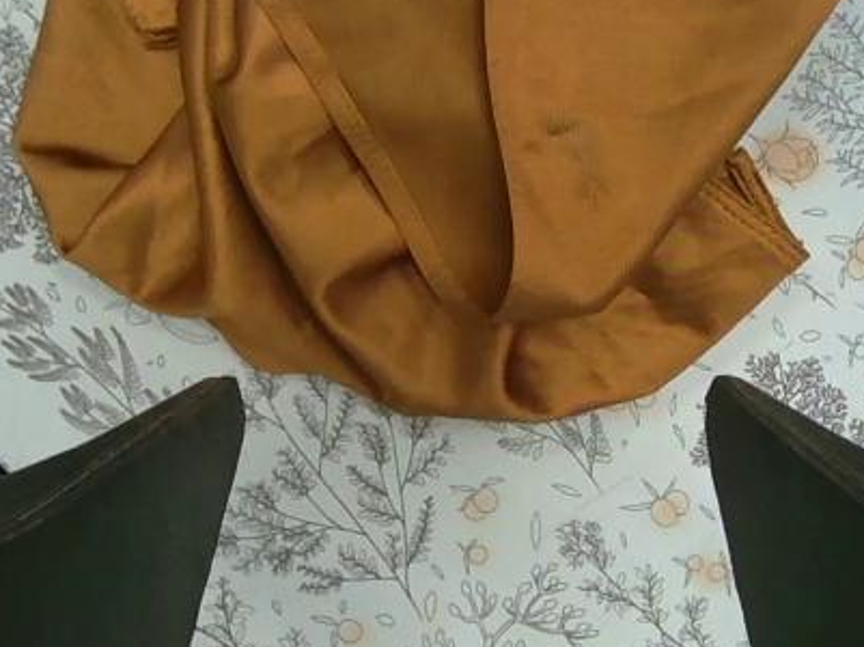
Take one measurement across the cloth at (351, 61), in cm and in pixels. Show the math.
Actual size: about 23.8 cm
Opposite edges: (49, 9), (745, 129)
Apparent size = sqrt((745 - 49)^2 + (129 - 9)^2) = 706 px
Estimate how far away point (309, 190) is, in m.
0.265
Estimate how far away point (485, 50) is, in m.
0.254
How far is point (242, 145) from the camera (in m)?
0.258
